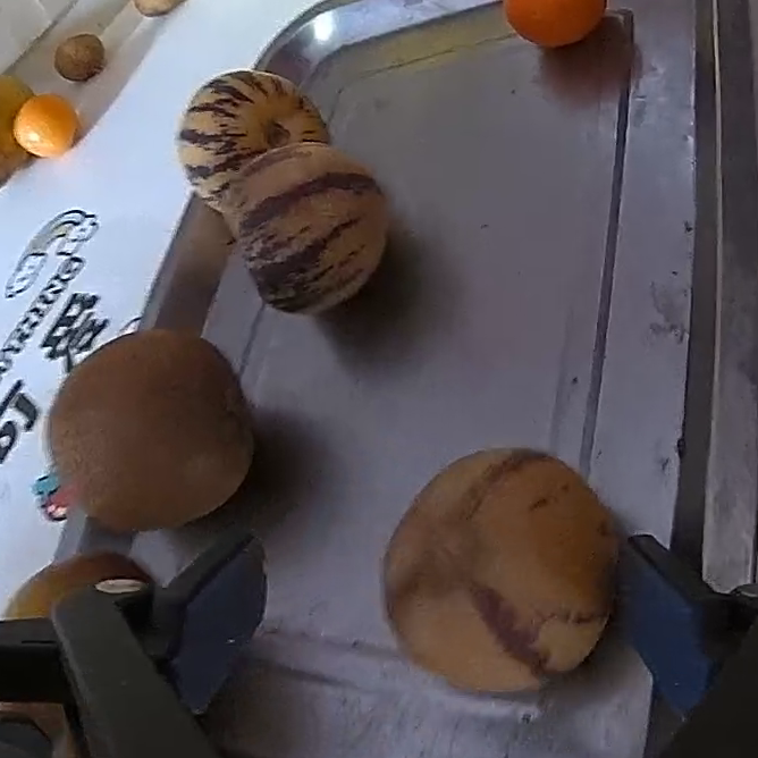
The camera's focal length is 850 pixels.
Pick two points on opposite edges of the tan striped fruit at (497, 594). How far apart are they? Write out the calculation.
Real size ≈ 4.9 cm
Edge pixels: (489, 693), (510, 449)
Size in pixels = √((510 - 489)² + (693 - 449)²) = 245 px
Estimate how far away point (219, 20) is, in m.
0.404
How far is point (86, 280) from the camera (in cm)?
34.0
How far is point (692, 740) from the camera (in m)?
0.064
